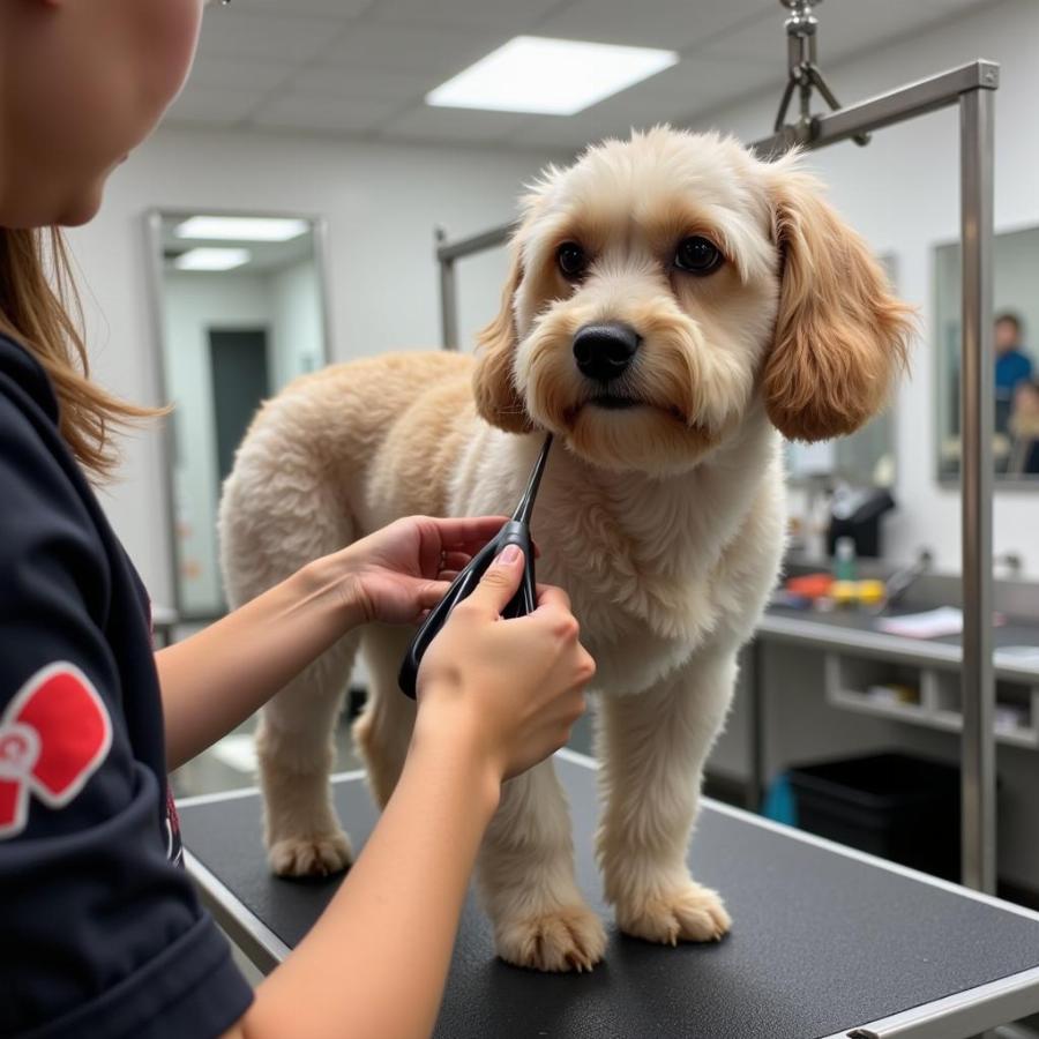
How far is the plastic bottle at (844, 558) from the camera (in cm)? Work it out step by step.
Endpoints: (845, 536), (845, 580)
True size ≈ 16.6 cm
Size in the image = 580 - 536 = 44 px
Focal length ≈ 1160 px
Distance from the camera = focal length * true size / size in the image = 1160 * 16.6 / 44 = 437.6 cm
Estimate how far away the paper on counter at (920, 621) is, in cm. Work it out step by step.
Endpoints: (878, 630), (962, 616)
True size ≈ 26.7 cm
Size in the image = sqrt((962 - 878)^2 + (630 - 616)^2) = 85 px
Distance from the camera = focal length * true size / size in the image = 1160 * 26.7 / 85 = 364.4 cm
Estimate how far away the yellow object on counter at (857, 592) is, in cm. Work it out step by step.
Endpoints: (829, 592), (886, 592)
True size ≈ 20.2 cm
Size in the image = 886 - 829 = 57 px
Distance from the camera = focal length * true size / size in the image = 1160 * 20.2 / 57 = 411.1 cm
